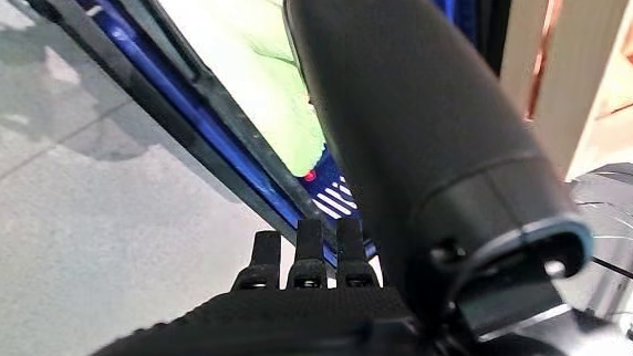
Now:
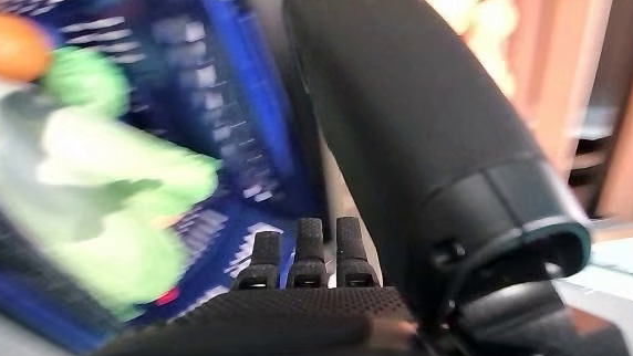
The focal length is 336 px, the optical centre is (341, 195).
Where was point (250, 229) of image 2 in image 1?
hidden
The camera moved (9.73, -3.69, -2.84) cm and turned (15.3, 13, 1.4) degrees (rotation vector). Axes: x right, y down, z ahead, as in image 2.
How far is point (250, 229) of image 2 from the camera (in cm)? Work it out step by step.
Same point in image 1: hidden, so can't triangulate
Depth by eye ≈ 50.7 cm
